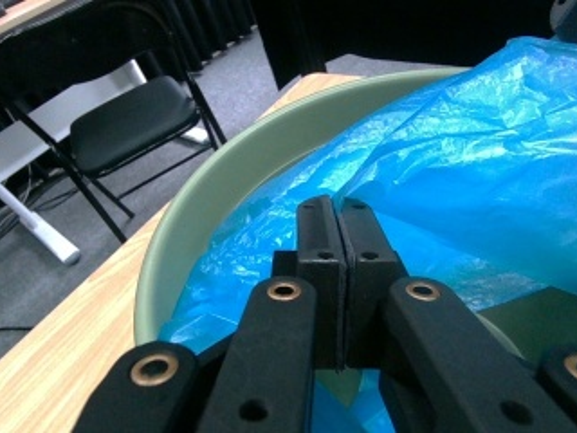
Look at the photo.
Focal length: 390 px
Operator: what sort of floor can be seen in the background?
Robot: it's a grey carpeted floor.
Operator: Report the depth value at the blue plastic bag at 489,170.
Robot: 4.2 inches
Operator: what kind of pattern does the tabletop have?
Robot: light wood grain
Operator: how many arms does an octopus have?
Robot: an octopus has eight arms.
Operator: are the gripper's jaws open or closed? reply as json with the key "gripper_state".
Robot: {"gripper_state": "closed"}
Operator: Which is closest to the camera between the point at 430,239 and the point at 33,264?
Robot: the point at 430,239
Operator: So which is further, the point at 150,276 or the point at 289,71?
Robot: the point at 289,71
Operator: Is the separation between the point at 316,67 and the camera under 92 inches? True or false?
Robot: true
